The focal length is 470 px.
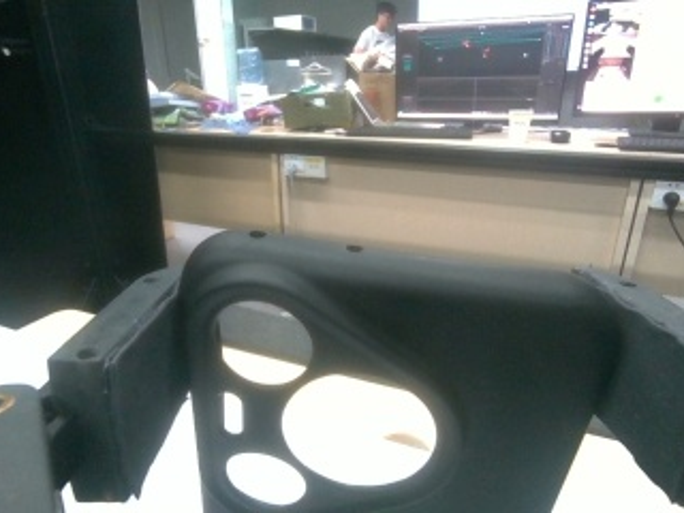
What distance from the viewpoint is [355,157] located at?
114.1 cm

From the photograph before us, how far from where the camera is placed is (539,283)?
0.08 metres

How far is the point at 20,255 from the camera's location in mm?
1371

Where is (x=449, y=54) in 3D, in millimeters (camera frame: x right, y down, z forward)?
(395, -741, 1703)

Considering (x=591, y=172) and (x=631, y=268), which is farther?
(x=631, y=268)

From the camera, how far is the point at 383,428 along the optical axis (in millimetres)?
431

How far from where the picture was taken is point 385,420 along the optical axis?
0.44m

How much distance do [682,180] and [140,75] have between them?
4.451ft

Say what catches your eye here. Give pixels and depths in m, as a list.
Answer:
- phone case [398, 362]: 0.083 m

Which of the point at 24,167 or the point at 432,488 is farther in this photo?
the point at 24,167

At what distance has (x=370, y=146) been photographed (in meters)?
1.12

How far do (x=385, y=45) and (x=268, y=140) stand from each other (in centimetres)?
93.7

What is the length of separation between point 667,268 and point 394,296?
1.63 m

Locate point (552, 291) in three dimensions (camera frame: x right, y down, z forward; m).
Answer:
(0.037, 0.006, 0.081)

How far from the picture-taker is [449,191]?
5.067ft

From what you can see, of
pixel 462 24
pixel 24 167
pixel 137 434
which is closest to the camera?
pixel 137 434

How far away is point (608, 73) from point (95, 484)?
1.85 metres

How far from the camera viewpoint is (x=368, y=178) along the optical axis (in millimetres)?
1626
